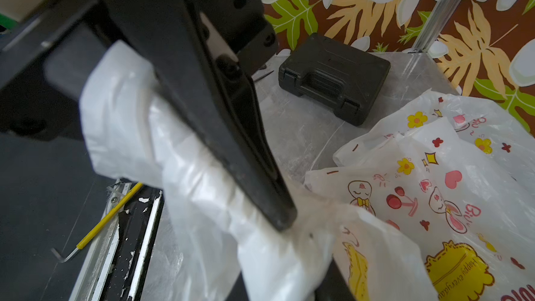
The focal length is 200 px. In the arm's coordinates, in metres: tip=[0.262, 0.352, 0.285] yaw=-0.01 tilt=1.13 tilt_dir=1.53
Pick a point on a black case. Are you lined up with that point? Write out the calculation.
Black case: pixel (334, 79)
Where the gripper would land if it went straight down: (278, 279)
Offset right in the image ≈ 0.117 m
Offset up in the image ≈ 0.350 m
Image right, in the arm's axes = (cos(yaw), sin(yaw)) = (cos(-0.01), sin(-0.01)) = (1.000, -0.010)
Image up, in the arm's axes = (-sin(yaw), cos(yaw)) = (0.010, 1.000)
Move = offset right · image right + offset up · image up = 0.117 · (1.000, -0.010) + 0.350 · (0.010, 1.000) = (0.121, 0.349) m
Goal = tip + move = (0.262, 0.352) + (0.121, 0.349) = (0.383, 0.701) m
Distance to move = √(0.121² + 0.349²) = 0.369 m
Lined up (within 0.02 m)? 0.369 ≥ 0.02, so no
